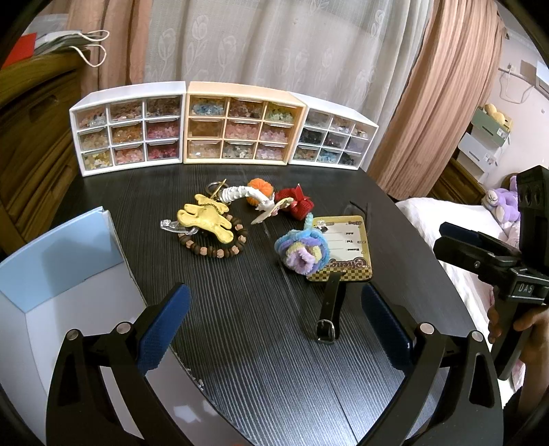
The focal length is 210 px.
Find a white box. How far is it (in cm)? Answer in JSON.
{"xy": [334, 132], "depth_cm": 35.5}
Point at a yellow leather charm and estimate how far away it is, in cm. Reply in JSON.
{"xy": [205, 214], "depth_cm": 20.2}
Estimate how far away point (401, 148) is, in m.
0.955
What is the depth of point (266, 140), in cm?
32.6
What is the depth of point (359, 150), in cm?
40.8
